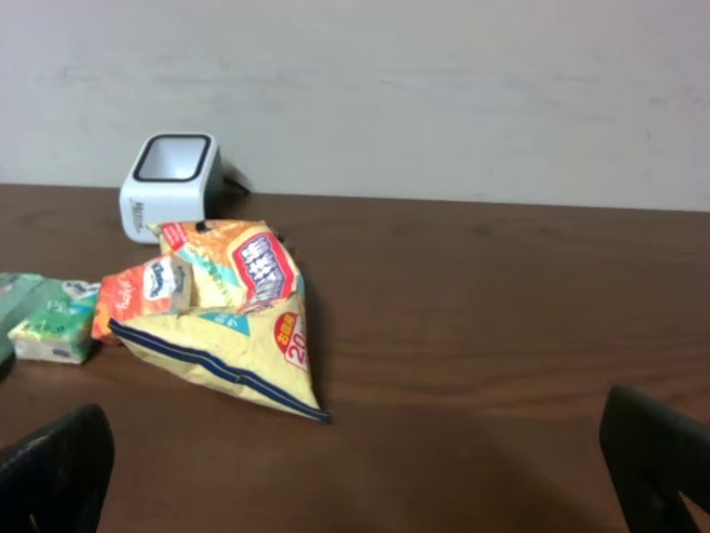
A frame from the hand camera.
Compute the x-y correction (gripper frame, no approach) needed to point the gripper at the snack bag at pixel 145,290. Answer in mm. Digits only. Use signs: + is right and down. (-148, 91)
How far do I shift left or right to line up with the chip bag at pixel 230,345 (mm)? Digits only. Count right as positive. -68
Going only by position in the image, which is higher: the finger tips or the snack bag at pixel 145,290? the snack bag at pixel 145,290
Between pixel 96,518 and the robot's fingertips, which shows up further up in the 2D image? the robot's fingertips
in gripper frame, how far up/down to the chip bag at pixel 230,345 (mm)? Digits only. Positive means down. 87
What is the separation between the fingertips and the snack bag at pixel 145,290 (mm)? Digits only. 294
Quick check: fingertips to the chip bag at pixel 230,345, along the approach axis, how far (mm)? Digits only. 161
